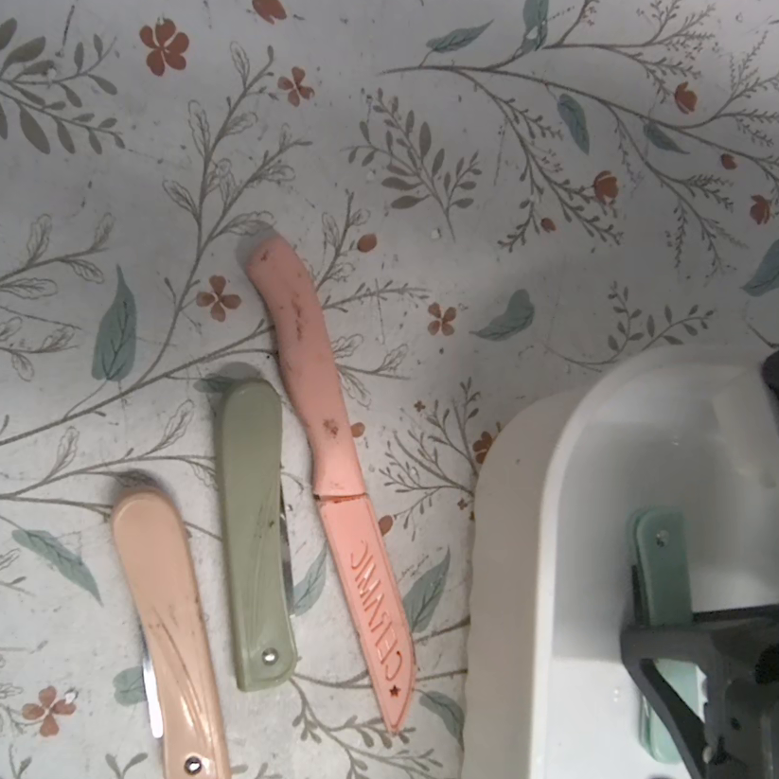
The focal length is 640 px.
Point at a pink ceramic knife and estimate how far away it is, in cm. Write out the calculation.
Position in the image: (348, 492)
Edge pixels: (268, 238), (409, 707)
Size in the image = sqrt((409 - 268)^2 + (707 - 238)^2) = 490 px
Real size: about 16.6 cm
Distance = focal length * real size / size in the image = 640 * 16.6 / 490 = 21.7 cm
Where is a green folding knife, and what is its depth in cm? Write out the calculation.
Position in the image: (254, 533)
Edge pixels: (244, 379), (265, 689)
Size in the image = sqrt((265 - 244)^2 + (689 - 379)^2) = 311 px
Real size: about 10.0 cm
Distance = focal length * real size / size in the image = 640 * 10.0 / 311 = 20.6 cm
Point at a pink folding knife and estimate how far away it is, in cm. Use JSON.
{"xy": [171, 641], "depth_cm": 21.1}
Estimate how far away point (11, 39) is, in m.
0.204
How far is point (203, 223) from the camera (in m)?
0.220
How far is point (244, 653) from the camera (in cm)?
21.9
